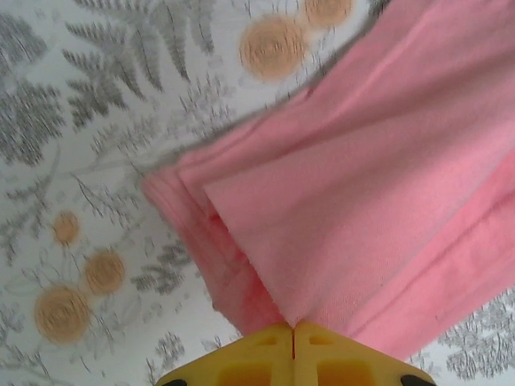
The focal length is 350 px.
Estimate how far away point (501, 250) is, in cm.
18.3
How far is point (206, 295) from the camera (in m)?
0.21
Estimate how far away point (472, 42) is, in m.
0.19
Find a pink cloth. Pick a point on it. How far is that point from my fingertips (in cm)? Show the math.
Where the fingertips would meet: at (293, 339), depth ≈ 9.4 cm
Pink cloth: at (370, 208), depth ≈ 14.1 cm
Ahead = object depth - fingertip depth = 14.1 - 9.4 = 4.7 cm
Right of the fingertips ≈ 3.3 cm
Down from the fingertips ≈ -3.6 cm
Straight-line distance = sqrt(ahead^2 + right^2 + down^2) = sqrt(4.7^2 + 3.3^2 + (-3.6)^2) = 6.8 cm
